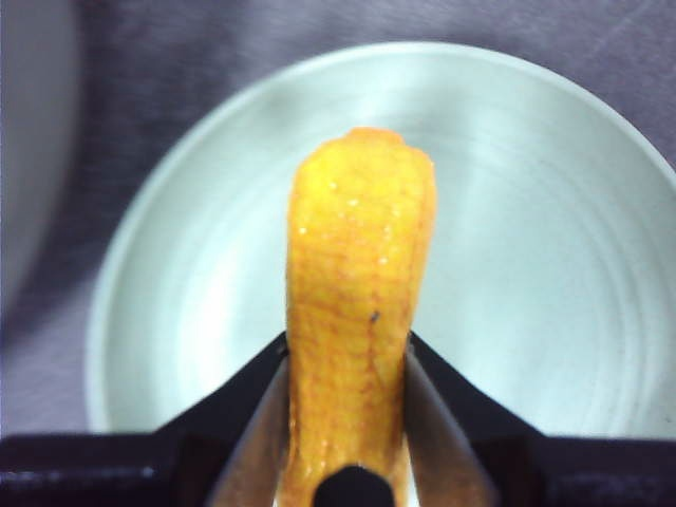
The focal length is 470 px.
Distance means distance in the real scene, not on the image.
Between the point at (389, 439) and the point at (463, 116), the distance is 11 centimetres.
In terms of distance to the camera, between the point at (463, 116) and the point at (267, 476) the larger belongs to the point at (463, 116).
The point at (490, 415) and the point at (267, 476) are 5 centimetres apart.
